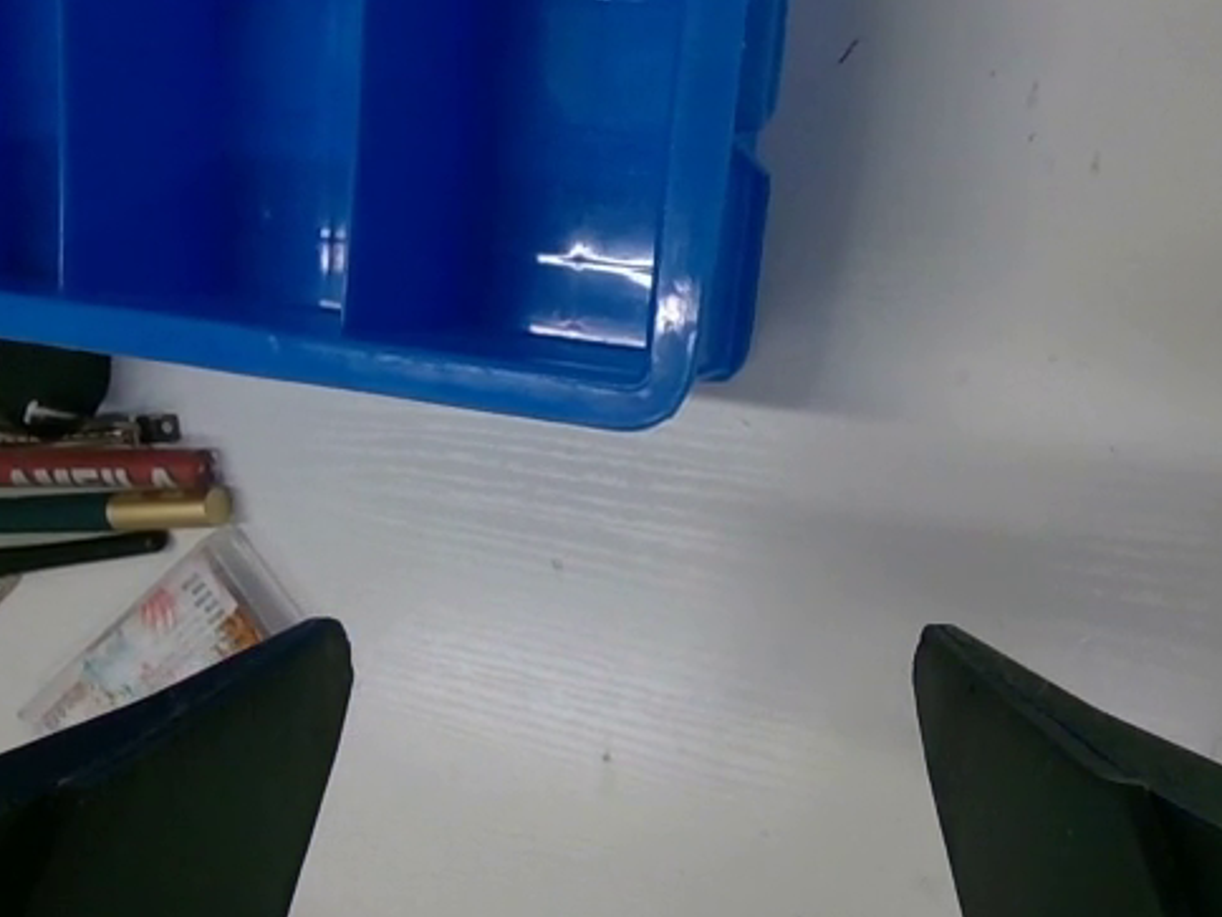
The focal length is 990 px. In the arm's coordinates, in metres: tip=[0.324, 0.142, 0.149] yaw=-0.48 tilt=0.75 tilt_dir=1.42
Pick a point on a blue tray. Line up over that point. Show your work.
Blue tray: at (427, 157)
Spot straight below the gripper: (787, 507)
Error right in the image: about -0.091 m
Error up in the image: about 0.092 m
Image right, in the arm's axes = (cos(yaw), sin(yaw)) = (cos(-0.48), sin(-0.48)) = (0.887, -0.462)
Image up, in the arm's axes = (-sin(yaw), cos(yaw)) = (0.462, 0.887)
Move = error right * image right + error up * image up = -0.091 * (0.887, -0.462) + 0.092 * (0.462, 0.887) = (-0.038, 0.124) m
Target = tip + move = (0.324, 0.142) + (-0.038, 0.124) = (0.286, 0.266) m
Distance to move = sqrt((-0.038)^2 + 0.124^2) = 0.130 m
Lined up before the move (within 0.02 m)? 0.130 >= 0.02, so no
